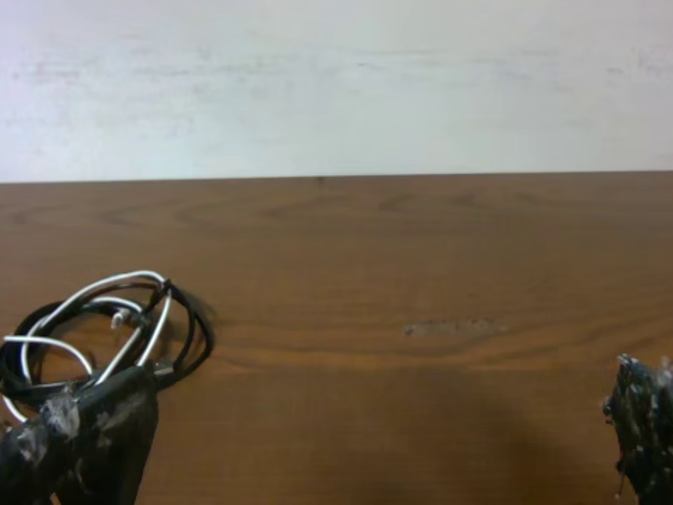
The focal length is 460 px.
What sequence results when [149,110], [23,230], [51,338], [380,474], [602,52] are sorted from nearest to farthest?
[380,474] → [51,338] → [602,52] → [23,230] → [149,110]

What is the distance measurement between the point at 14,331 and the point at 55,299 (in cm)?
4.3

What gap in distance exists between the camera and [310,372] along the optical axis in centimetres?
32.8

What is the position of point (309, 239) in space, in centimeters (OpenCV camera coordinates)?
(-2.8, -1.4, 48.4)

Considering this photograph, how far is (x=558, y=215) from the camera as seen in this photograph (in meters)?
0.493

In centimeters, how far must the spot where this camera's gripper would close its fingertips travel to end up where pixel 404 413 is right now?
21.2

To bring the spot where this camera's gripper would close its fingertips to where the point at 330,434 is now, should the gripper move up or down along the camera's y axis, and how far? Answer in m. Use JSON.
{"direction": "down", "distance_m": 0.078}

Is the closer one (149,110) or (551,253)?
(551,253)

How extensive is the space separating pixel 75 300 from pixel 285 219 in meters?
0.221

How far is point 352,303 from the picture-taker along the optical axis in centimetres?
38.9

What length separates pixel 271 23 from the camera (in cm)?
52.9

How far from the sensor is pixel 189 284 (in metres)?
0.432

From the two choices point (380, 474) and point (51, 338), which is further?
point (51, 338)

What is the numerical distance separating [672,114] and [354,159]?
410 millimetres

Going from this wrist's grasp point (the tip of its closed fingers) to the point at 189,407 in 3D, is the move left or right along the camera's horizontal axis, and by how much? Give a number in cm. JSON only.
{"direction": "left", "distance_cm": 10.4}

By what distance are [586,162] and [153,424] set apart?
62.9 cm

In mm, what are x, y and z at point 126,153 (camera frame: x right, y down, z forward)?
(-279, -132, 631)

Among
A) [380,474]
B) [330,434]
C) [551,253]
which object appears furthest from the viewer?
[551,253]

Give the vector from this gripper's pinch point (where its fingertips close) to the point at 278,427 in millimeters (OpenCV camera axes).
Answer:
(-44, 76, 197)

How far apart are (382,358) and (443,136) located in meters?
0.352

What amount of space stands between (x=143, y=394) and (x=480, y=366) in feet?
0.887

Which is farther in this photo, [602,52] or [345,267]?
[602,52]

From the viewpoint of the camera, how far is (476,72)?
21.05 inches

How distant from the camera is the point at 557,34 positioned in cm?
50.4

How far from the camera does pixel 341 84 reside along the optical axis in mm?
558

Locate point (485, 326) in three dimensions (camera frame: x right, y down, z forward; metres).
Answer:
(0.119, 0.058, 0.352)

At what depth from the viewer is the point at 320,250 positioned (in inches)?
18.36
